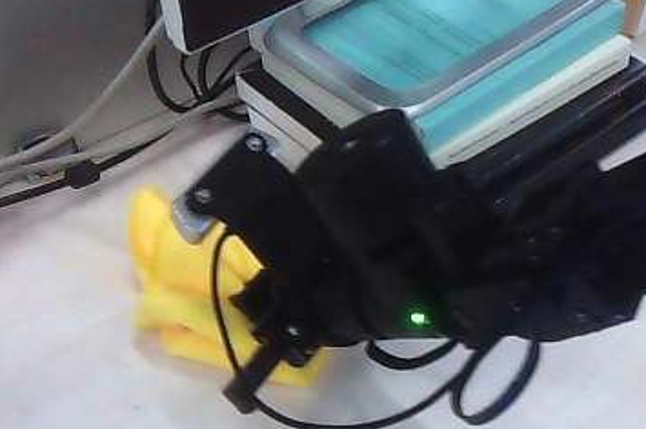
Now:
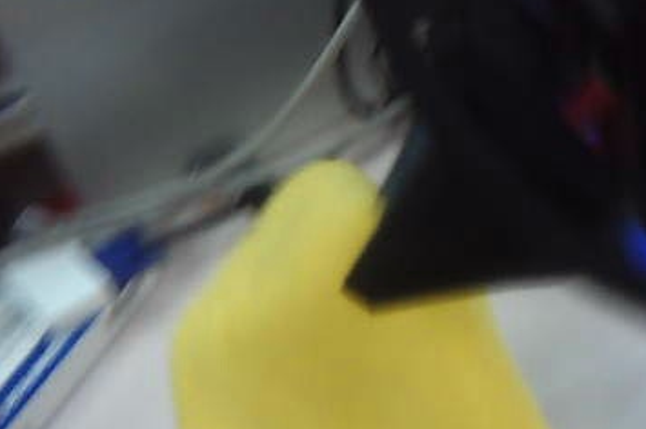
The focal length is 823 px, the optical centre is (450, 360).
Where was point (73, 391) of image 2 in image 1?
out of view
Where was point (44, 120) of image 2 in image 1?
out of view
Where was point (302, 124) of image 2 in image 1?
[119, 115]
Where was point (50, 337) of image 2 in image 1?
out of view
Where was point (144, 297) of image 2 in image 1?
out of view
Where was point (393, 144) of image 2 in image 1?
[201, 136]
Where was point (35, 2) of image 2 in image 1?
out of view
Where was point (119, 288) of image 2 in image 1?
out of view
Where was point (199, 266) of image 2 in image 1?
[22, 230]
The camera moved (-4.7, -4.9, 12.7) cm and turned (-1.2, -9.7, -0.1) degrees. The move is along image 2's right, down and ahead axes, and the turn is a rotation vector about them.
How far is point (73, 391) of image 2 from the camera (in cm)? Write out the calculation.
Match in image 1: out of view, so can't triangulate
Estimated depth ≈ 46.2 cm
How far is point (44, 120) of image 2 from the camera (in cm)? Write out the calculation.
Match in image 1: out of view, so can't triangulate
Estimated depth ≈ 45.2 cm
